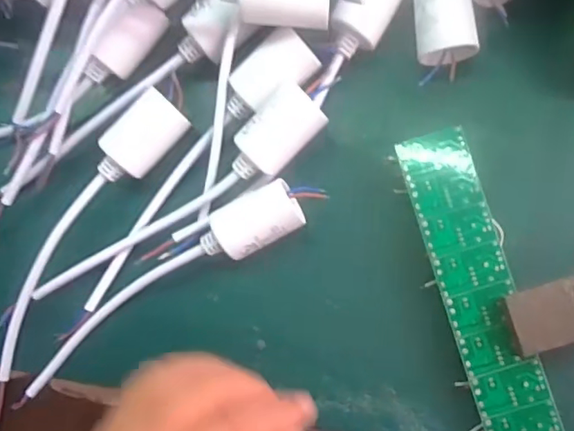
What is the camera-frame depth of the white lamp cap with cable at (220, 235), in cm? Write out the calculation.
Edge pixels: (34, 380), (321, 195)
Real size across the view ~ 18.2 cm
Size in the image = sqrt((321 - 34)**2 + (380 - 195)**2) = 341 px
Focal length ~ 550 px
Depth = focal length * real size / size in the image = 550 * 18.2 / 341 = 29.4 cm
